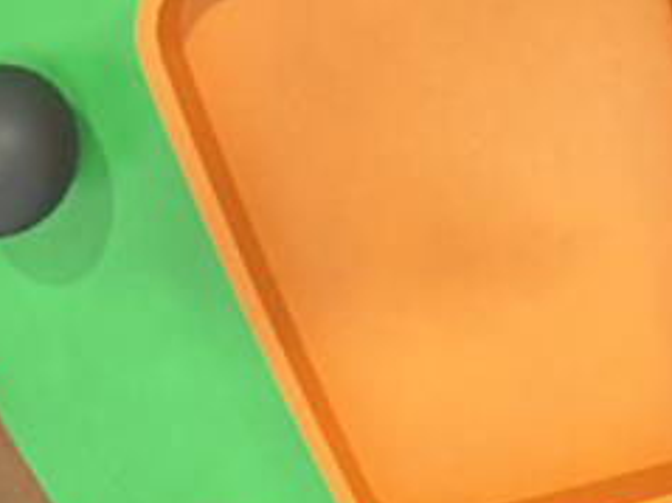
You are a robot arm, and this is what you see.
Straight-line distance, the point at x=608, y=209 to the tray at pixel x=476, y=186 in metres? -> Approximately 0.04 m.
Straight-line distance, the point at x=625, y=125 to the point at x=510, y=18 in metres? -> Approximately 0.05 m.
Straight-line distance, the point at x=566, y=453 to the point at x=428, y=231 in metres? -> Approximately 0.10 m.
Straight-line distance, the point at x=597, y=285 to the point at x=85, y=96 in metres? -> Approximately 0.19 m.
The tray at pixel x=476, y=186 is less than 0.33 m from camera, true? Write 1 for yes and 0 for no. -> 1
